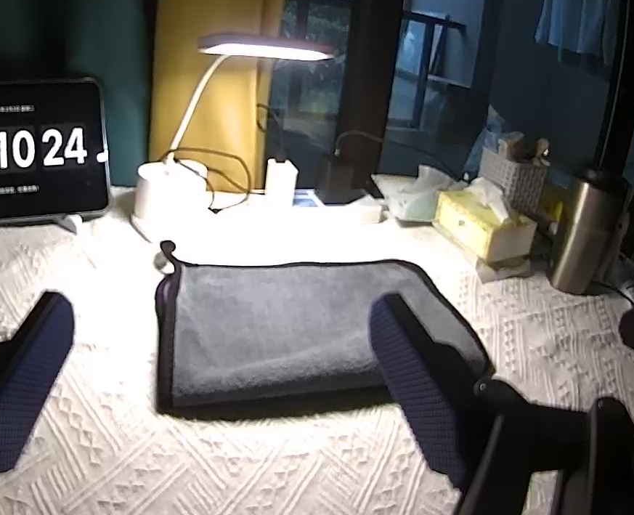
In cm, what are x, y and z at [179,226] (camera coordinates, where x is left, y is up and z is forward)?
(17.2, 3.7, 53.9)

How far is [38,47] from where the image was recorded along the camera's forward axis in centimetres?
44.7

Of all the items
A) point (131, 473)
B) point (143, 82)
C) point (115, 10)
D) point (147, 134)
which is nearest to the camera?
point (131, 473)

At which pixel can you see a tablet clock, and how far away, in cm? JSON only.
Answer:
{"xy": [14, 153], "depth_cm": 44.0}

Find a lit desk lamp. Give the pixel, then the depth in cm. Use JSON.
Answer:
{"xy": [265, 49], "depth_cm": 37.6}

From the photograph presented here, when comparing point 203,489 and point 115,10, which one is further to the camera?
point 115,10

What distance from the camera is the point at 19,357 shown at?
0.08 metres

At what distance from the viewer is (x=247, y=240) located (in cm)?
55.6

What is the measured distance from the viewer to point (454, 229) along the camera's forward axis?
61.1 centimetres

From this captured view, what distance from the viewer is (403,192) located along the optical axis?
0.69 metres

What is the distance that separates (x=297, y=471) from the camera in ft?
0.95

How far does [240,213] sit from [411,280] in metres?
0.26

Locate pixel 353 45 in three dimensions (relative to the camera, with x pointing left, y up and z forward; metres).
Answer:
(-0.076, 0.364, 0.717)

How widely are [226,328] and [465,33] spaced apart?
2.48 meters

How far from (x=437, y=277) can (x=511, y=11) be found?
2143mm

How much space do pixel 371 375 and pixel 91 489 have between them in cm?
22.9

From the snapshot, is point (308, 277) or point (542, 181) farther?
point (542, 181)

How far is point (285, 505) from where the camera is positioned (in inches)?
10.41

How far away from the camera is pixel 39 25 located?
1.412 ft
